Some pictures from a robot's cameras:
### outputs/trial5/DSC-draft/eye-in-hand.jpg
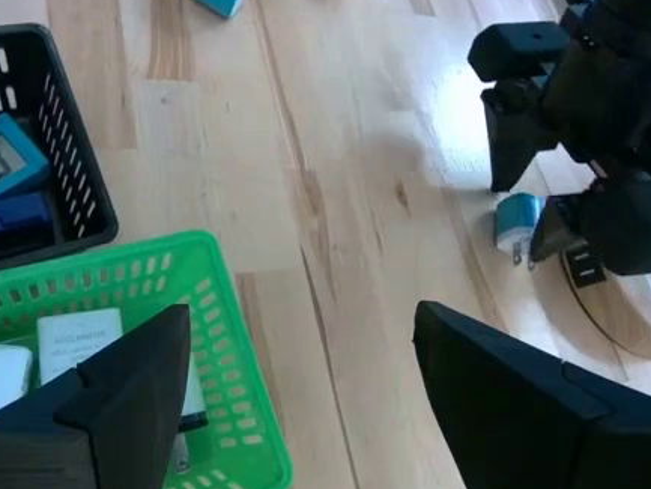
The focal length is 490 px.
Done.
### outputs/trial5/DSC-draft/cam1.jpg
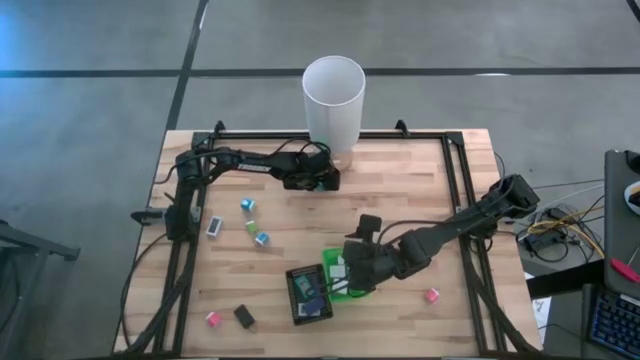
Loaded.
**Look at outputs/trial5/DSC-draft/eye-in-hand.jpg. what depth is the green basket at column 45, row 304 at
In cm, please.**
about 19.6 cm

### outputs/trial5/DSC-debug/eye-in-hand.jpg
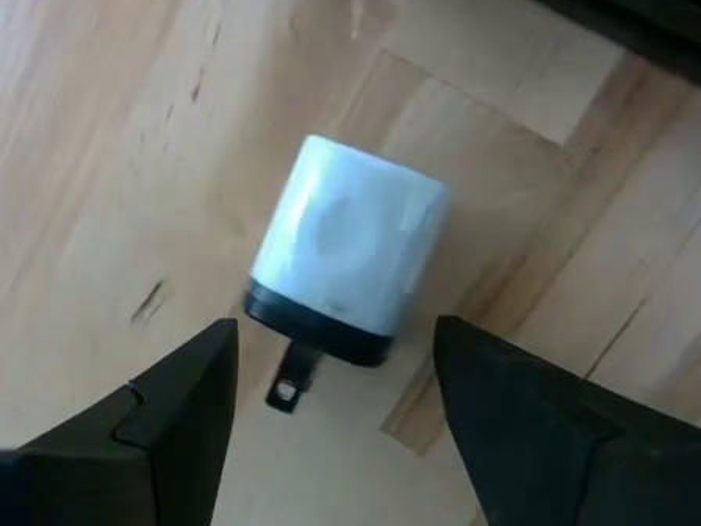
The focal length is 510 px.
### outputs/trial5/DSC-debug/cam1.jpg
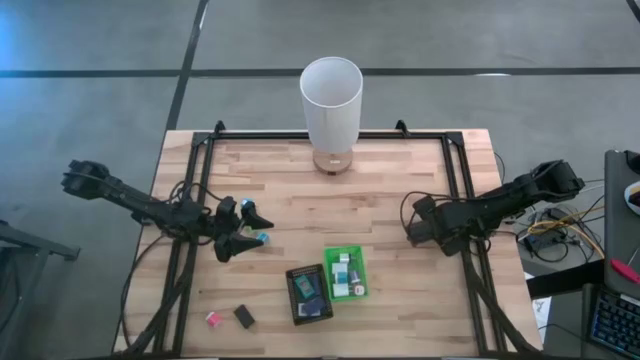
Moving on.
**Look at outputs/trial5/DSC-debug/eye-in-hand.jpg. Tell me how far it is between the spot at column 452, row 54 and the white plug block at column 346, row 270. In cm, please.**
about 5.4 cm

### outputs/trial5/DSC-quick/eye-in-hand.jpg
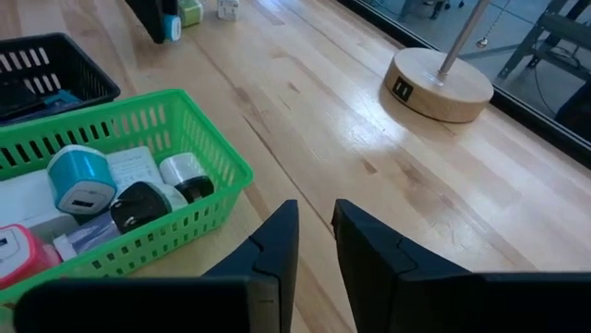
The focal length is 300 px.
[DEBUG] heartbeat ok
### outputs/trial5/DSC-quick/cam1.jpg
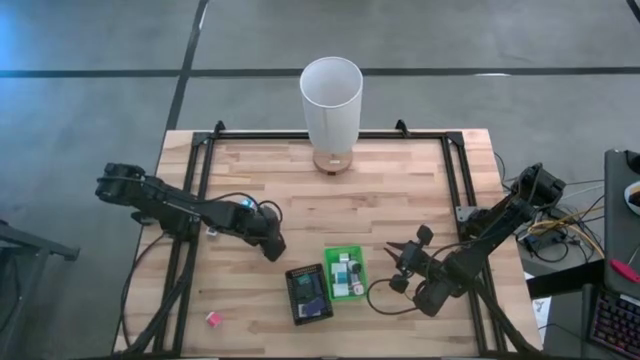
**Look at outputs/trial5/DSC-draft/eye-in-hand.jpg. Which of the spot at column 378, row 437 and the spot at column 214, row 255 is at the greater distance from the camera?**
the spot at column 378, row 437

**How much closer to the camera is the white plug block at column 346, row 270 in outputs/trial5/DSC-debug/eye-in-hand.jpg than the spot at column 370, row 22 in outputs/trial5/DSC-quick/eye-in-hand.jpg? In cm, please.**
49.6 cm

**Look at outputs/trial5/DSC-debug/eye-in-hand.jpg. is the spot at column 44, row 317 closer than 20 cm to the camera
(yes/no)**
yes

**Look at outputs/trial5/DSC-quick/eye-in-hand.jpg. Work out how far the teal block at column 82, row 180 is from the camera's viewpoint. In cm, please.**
about 17.6 cm

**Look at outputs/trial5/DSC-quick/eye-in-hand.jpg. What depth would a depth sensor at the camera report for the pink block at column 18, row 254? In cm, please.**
about 13.7 cm

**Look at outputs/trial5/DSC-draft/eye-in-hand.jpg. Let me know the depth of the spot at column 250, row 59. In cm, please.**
about 32.7 cm

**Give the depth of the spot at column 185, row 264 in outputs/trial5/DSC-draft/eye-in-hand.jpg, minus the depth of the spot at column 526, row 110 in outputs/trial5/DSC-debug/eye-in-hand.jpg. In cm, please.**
11.1 cm

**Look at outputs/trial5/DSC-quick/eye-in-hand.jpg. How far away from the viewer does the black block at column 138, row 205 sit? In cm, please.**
about 16.7 cm

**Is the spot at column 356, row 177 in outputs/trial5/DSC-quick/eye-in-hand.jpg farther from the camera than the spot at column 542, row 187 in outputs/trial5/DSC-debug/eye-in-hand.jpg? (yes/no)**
yes

